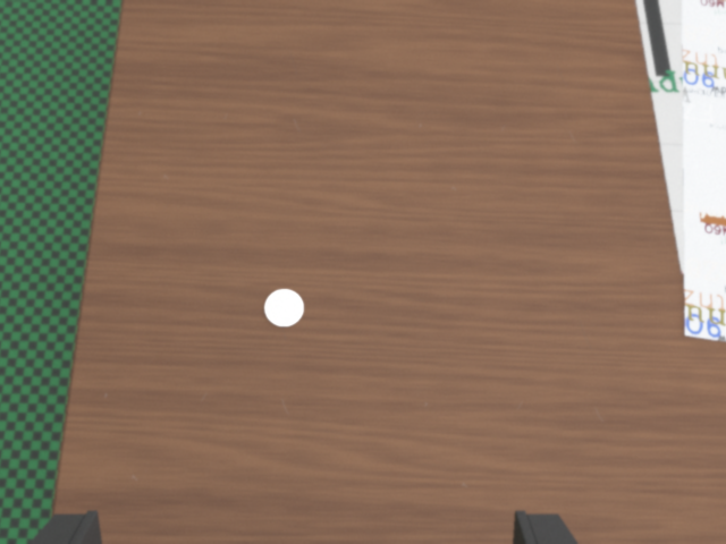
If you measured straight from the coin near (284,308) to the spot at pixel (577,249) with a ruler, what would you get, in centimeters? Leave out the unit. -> 17.3
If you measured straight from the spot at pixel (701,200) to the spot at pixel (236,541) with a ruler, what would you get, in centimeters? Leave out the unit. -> 32.9
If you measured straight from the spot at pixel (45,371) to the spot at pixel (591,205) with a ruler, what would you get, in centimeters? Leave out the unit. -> 83.4
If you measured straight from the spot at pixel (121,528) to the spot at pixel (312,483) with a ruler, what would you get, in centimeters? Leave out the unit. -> 9.7
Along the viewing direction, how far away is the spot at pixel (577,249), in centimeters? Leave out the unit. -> 43.2
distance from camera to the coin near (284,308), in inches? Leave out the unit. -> 15.9
